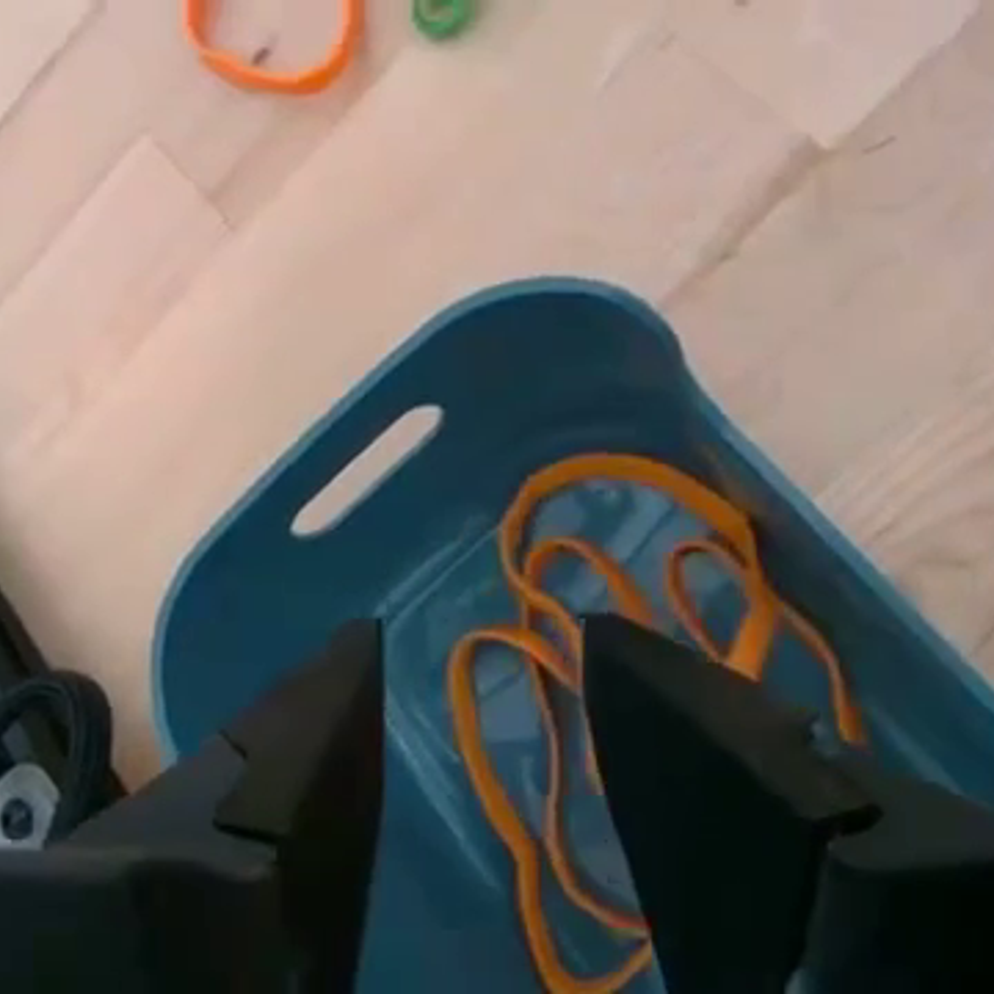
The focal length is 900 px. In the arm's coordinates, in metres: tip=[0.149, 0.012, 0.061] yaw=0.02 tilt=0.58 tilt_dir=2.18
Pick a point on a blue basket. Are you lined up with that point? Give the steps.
Blue basket: pixel (548, 371)
Where the gripper would land: (574, 643)
Offset right in the picture ≈ 0.002 m
Offset up in the picture ≈ 0.047 m
Picture right, in the arm's axes = (cos(yaw), sin(yaw)) = (cos(0.02), sin(0.02)) = (1.000, 0.020)
Picture up, in the arm's axes = (-sin(yaw), cos(yaw)) = (-0.020, 1.000)
Move = offset right * picture right + offset up * picture up = 0.002 * (1.000, 0.020) + 0.047 * (-0.020, 1.000) = (0.001, 0.047) m
Goal = tip + move = (0.149, 0.012) + (0.001, 0.047) = (0.150, 0.059) m
Length of the move = sqrt(0.001^2 + 0.047^2) = 0.047 m
Lined up (within 0.02 m)? 0.047 >= 0.02, so no
